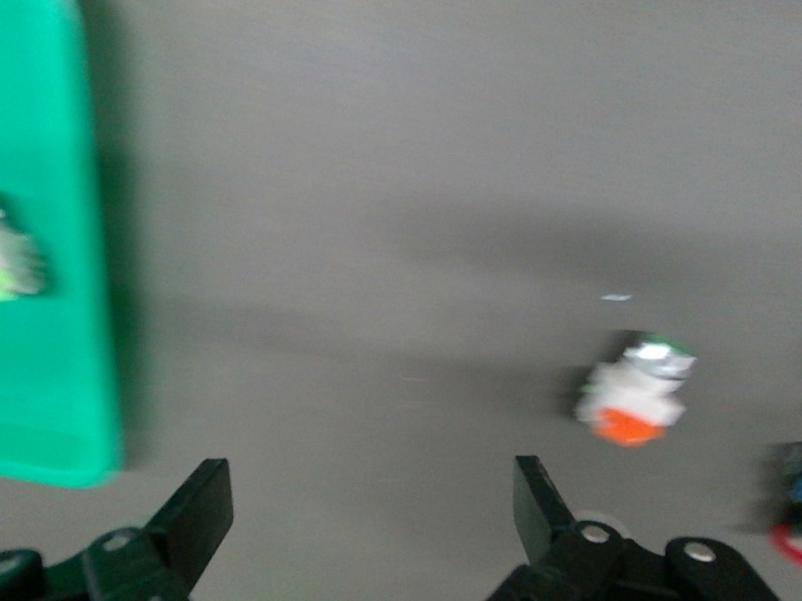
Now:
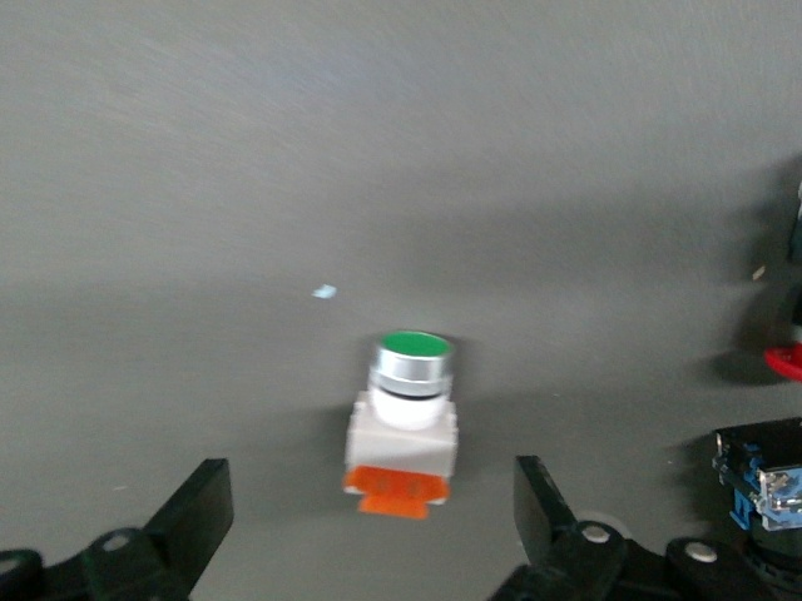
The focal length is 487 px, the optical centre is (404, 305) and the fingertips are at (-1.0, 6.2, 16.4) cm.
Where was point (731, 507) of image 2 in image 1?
[786, 507]
